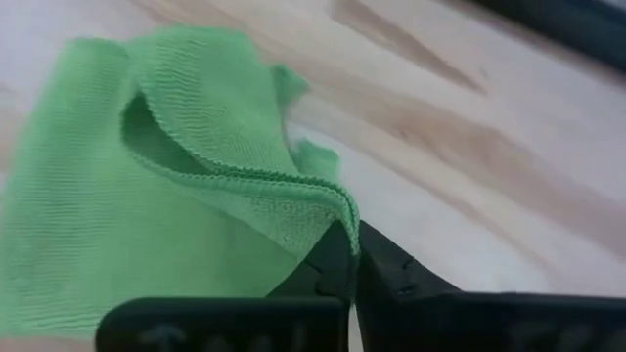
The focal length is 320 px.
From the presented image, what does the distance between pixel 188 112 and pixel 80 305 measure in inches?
4.46

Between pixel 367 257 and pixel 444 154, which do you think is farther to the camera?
pixel 444 154

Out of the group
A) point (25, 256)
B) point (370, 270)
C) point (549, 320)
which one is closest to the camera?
point (549, 320)

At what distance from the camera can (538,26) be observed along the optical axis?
18.5cm

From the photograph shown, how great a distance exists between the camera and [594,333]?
0.118 ft

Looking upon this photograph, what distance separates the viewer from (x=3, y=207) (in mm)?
162

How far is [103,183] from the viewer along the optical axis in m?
0.167

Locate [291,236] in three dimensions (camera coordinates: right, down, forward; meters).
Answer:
(-0.009, 0.025, 0.135)

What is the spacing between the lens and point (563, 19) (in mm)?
179

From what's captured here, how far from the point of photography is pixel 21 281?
0.159 m

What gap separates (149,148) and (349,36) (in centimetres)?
13.1

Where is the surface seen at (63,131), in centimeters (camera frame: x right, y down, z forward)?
(-13.4, -2.5, 16.7)

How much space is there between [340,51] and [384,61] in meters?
0.027

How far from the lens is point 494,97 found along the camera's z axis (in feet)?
0.603

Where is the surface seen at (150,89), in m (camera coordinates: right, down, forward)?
(-0.074, -0.040, 0.142)

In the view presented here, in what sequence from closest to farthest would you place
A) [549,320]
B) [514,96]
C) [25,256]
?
[549,320] → [25,256] → [514,96]

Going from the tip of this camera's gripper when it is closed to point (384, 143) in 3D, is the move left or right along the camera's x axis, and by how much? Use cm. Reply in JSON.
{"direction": "right", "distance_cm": 3.0}

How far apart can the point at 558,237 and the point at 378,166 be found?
0.106 meters

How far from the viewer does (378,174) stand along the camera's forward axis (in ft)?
0.594

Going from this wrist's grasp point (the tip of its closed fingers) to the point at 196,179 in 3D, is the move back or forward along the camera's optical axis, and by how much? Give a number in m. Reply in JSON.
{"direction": "forward", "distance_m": 0.036}

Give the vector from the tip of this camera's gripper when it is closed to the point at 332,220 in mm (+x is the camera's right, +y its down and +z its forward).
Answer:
(-4, -3, 7)

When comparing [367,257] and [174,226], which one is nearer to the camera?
[367,257]

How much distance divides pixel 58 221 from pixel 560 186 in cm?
27.2

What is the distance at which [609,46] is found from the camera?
6.95 inches

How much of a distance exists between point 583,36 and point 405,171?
127 millimetres

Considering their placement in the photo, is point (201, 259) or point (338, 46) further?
point (338, 46)

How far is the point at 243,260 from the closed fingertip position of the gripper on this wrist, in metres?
0.077
